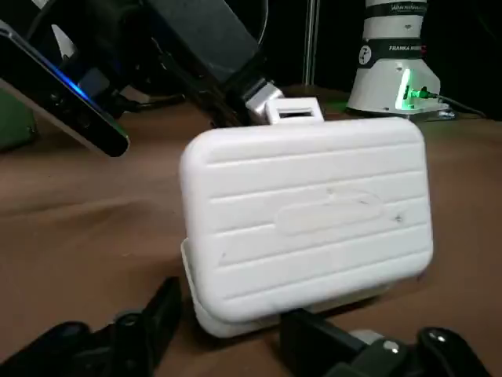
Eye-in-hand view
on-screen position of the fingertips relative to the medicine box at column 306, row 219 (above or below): below
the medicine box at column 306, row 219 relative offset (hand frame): right: 2.8 cm, up: 4.7 cm, back: 4.0 cm
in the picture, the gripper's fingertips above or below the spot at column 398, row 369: above
